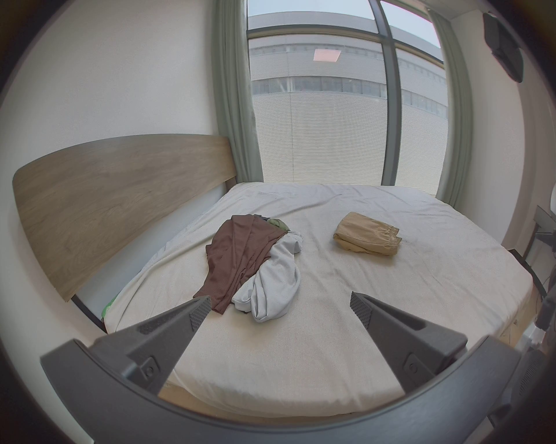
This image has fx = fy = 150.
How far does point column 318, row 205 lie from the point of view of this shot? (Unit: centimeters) 88.2
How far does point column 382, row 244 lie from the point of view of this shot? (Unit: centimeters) 44.3
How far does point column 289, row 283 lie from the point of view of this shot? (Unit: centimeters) 37.8
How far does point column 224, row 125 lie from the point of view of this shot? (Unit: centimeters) 120.4
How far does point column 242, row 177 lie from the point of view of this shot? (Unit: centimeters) 145.7
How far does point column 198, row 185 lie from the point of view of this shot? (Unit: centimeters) 86.9
